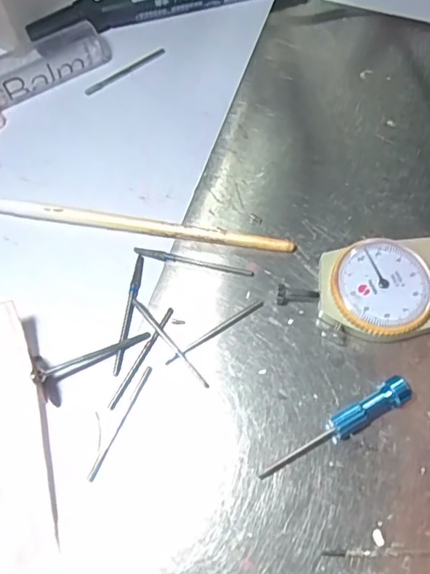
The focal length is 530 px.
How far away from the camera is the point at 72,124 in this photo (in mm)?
246

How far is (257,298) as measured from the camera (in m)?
0.208

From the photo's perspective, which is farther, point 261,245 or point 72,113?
point 72,113

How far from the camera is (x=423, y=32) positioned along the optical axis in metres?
0.260

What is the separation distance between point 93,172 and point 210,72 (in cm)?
7.8

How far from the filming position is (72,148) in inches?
9.46

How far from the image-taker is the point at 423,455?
18.4cm

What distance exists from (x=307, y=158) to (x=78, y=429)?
0.481 feet

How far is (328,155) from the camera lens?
234 mm

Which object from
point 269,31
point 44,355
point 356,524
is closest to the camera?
point 356,524

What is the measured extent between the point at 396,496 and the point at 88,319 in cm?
13.0

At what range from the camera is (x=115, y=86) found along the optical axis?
0.253 metres

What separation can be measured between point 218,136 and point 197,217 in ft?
0.141

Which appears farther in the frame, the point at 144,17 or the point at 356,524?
the point at 144,17

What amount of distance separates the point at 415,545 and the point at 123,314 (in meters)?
0.130

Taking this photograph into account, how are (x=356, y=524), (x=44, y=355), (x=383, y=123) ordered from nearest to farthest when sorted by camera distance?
(x=356, y=524) → (x=44, y=355) → (x=383, y=123)

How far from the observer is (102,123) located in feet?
0.807

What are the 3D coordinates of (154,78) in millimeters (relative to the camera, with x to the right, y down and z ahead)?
(-29, -101, 255)

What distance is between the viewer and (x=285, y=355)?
199 mm

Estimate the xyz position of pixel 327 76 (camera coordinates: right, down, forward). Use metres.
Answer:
(0.054, -0.101, 0.252)

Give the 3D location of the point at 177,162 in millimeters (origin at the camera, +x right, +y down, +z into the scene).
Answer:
(-17, -56, 236)

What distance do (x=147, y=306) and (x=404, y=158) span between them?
13.0 cm

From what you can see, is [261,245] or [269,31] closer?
[261,245]
